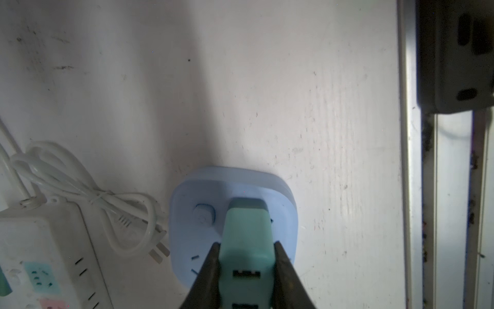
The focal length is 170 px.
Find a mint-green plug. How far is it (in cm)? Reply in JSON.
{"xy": [247, 235], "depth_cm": 8.5}
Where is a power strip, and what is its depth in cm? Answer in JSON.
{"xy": [40, 254], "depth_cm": 15.9}
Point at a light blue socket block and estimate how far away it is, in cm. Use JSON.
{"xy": [187, 227], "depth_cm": 13.0}
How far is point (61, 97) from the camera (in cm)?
15.4
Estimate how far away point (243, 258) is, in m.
0.07
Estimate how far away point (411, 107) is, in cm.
11.8
